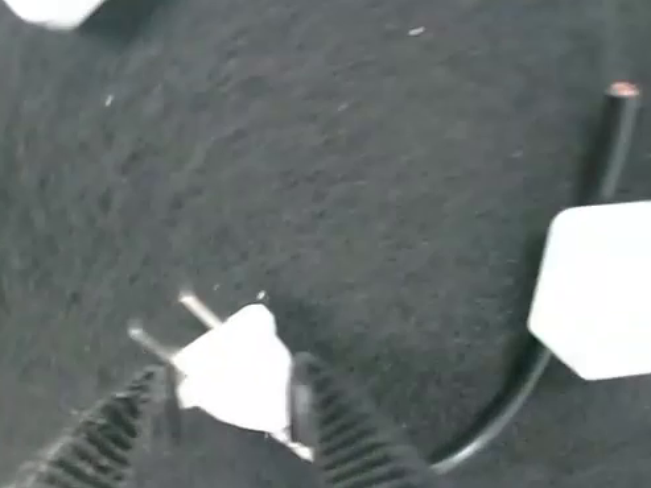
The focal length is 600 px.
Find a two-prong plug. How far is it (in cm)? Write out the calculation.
Location: (237, 360)
Opposite edges: (198, 407), (286, 346)
Size in the image = sqrt((286 - 198)^2 + (407 - 346)^2) = 107 px
True size: about 2.4 cm
Depth = focal length * true size / size in the image = 600 * 2.4 / 107 = 13.5 cm
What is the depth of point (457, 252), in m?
0.132
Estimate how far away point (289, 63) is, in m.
0.118
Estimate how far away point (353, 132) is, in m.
0.122
